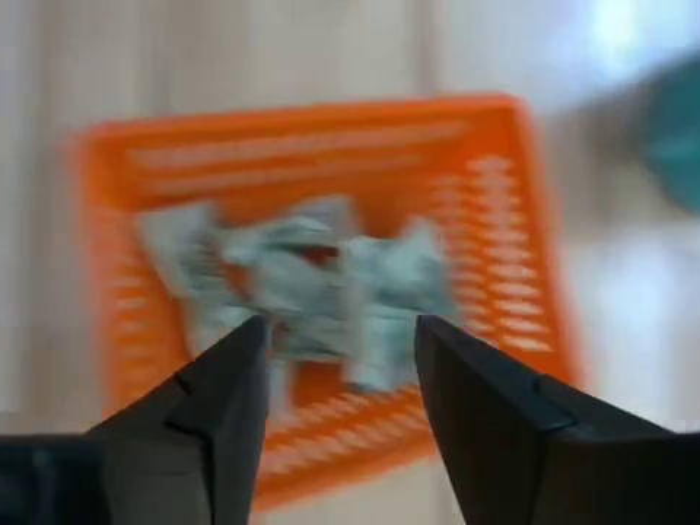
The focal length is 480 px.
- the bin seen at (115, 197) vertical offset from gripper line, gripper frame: Up: 0.022 m.
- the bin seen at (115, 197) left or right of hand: Left.
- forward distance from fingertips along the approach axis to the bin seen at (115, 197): 0.051 m.
